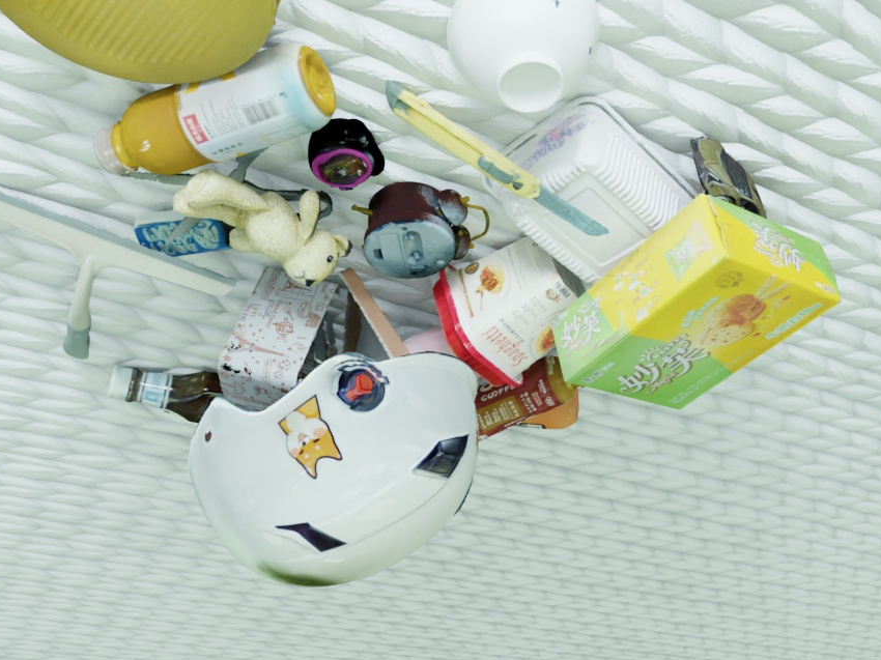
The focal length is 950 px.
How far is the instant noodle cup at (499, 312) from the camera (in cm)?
93.0
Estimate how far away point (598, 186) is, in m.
0.807
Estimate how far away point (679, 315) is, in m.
0.818
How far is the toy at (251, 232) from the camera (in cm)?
79.7
